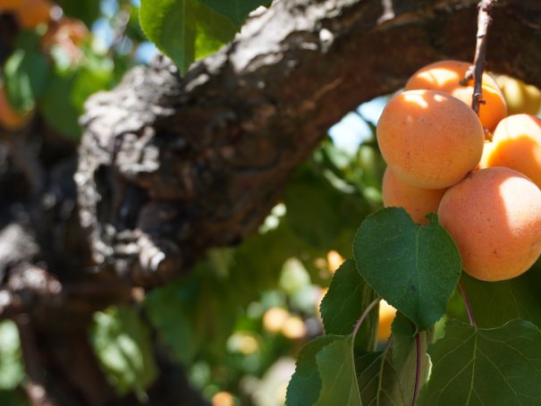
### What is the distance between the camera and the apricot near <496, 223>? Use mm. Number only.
435

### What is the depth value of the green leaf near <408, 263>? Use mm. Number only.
434

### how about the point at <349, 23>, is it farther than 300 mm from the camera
Yes.

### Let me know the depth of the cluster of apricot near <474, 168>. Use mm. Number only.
462

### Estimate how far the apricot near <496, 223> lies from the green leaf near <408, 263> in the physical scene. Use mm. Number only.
40

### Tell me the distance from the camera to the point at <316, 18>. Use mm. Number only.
607

